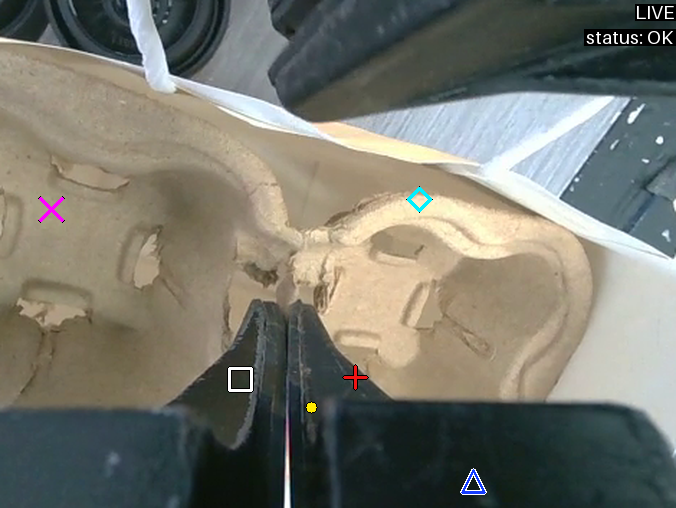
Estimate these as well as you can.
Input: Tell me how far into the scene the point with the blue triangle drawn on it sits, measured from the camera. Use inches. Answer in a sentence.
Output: I'd say 1.3 in.
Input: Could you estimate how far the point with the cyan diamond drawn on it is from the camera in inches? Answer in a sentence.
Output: It's roughly 5.6 in from the lens.
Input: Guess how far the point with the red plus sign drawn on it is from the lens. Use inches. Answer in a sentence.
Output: It's 3.6 in away.
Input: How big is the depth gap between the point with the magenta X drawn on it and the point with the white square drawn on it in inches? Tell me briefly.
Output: 2.9 in more distance.
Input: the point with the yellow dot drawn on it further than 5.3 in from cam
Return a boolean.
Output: False
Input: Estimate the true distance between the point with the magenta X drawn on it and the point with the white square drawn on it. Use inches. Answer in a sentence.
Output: That's roughly 4.3 in.
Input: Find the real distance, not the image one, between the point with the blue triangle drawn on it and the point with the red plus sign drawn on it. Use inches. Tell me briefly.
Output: About 2.4 in.
